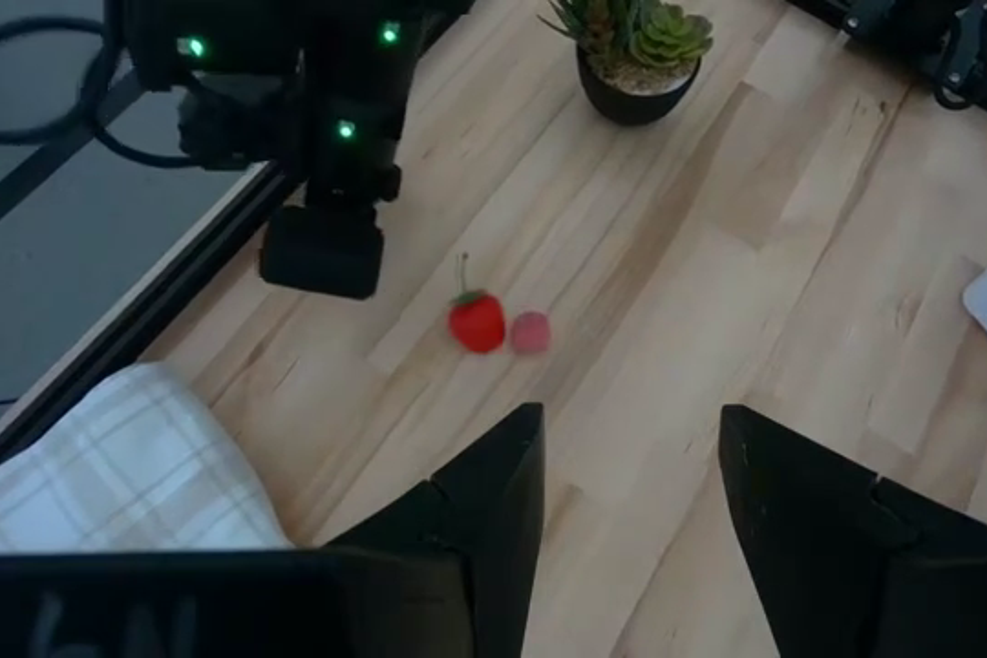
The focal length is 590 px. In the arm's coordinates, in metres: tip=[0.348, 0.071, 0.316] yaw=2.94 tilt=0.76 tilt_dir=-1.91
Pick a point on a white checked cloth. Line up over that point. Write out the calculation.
White checked cloth: at (134, 481)
Going straight down, the gripper lands at: (538, 545)
Error right in the picture ≈ -0.238 m
Error up in the picture ≈ 0.029 m
Picture right, in the arm's axes = (cos(yaw), sin(yaw)) = (cos(2.94), sin(2.94)) = (-0.980, 0.200)
Picture up, in the arm's axes = (-sin(yaw), cos(yaw)) = (-0.200, -0.980)
Move = error right × picture right + error up × picture up = -0.238 × (-0.980, 0.200) + 0.029 × (-0.200, -0.980) = (0.227, -0.076) m
New position = tip + move = (0.348, 0.071) + (0.227, -0.076) = (0.575, -0.005) m
Length of the move = √(0.227² + (-0.076)²) = 0.239 m
Already lined up (within 0.02 m)? 0.239 ≥ 0.02, so no
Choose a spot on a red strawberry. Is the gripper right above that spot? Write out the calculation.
Red strawberry: at (476, 313)
Going straight down, the gripper lands at: (538, 545)
Error right in the picture ≈ -0.051 m
Error up in the picture ≈ 0.159 m
Picture right, in the arm's axes = (cos(yaw), sin(yaw)) = (cos(2.94), sin(2.94)) = (-0.980, 0.200)
Picture up, in the arm's axes = (-sin(yaw), cos(yaw)) = (-0.200, -0.980)
Move = error right × picture right + error up × picture up = -0.051 × (-0.980, 0.200) + 0.159 × (-0.200, -0.980) = (0.018, -0.166) m
New position = tip + move = (0.348, 0.071) + (0.018, -0.166) = (0.366, -0.095) m
Length of the move = √(0.018² + (-0.166)²) = 0.167 m
Lined up (within 0.02 m)? 0.167 ≥ 0.02, so no
